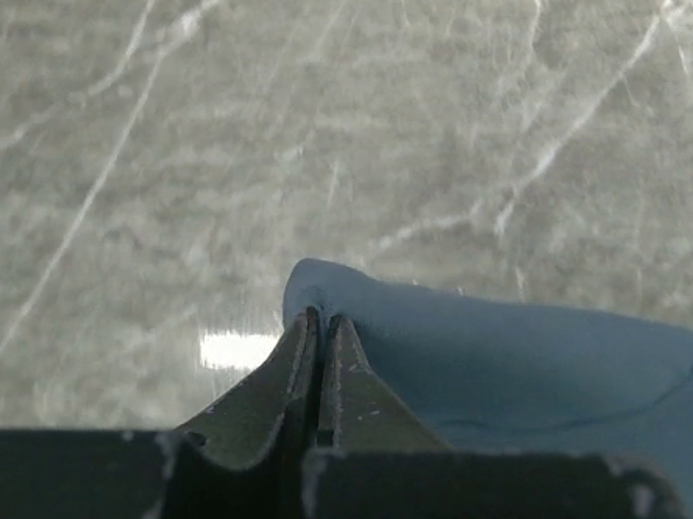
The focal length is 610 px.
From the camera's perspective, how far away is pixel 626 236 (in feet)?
1.08

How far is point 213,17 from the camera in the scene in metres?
0.36

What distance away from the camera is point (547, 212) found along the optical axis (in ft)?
1.09

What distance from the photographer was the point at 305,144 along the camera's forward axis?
34.5cm

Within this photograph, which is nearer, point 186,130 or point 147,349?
point 147,349

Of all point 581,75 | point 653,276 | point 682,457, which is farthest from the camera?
point 581,75

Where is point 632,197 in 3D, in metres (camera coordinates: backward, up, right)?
(-0.332, 0.034, 0.157)

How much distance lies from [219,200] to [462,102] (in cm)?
14.8

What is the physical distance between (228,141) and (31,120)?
0.385 feet

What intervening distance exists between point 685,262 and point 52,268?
0.35 metres

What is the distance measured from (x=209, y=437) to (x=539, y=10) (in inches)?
13.76

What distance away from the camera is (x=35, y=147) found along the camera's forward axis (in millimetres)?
352

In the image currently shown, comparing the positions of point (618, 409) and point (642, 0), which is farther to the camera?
point (642, 0)

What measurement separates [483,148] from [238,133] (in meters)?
0.14

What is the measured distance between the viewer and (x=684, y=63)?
13.57 inches

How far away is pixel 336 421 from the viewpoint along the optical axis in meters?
0.09

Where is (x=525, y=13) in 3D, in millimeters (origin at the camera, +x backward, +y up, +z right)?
(-354, 144, 105)

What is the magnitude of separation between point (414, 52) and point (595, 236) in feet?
0.48

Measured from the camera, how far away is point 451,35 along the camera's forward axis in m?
0.35

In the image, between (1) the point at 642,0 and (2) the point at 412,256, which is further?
(1) the point at 642,0

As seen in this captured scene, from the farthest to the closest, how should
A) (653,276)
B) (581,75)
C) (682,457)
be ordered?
(581,75), (653,276), (682,457)

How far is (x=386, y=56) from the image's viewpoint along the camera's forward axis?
35.3 cm

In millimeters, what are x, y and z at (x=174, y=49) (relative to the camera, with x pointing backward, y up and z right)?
(-359, 124, -102)
